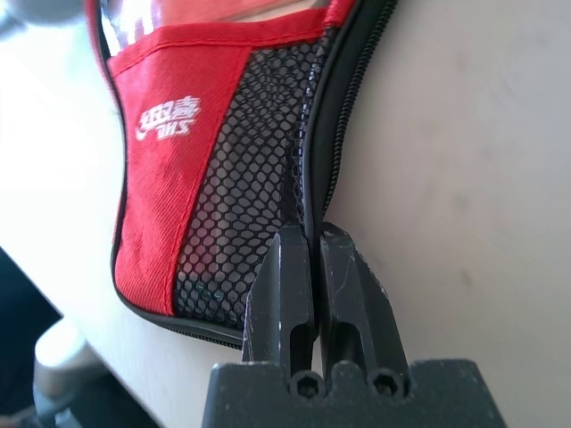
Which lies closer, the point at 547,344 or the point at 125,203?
the point at 547,344

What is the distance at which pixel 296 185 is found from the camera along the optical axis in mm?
118

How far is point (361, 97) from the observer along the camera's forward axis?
13.4 cm

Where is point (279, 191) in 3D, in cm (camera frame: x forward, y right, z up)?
(12.2, 0.0, 0.8)

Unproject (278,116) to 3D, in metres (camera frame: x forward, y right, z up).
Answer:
(0.127, -0.001, 0.035)

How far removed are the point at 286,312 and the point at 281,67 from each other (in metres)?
0.093

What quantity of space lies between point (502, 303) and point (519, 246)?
0.058 feet

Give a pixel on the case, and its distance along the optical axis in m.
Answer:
(161,177), 0.133 m

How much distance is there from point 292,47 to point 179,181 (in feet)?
0.216

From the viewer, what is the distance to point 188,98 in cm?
13.6

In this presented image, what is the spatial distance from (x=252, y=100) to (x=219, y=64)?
0.023m

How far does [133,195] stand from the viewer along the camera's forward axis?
144 millimetres

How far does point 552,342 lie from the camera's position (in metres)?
0.096

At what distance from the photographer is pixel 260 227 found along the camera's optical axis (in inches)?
4.75

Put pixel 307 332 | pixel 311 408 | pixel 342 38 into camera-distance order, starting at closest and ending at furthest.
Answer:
pixel 311 408, pixel 307 332, pixel 342 38

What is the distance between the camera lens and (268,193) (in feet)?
0.402

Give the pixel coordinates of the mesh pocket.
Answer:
[258, 177]

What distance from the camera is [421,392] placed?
58 millimetres

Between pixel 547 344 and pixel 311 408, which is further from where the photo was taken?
pixel 547 344
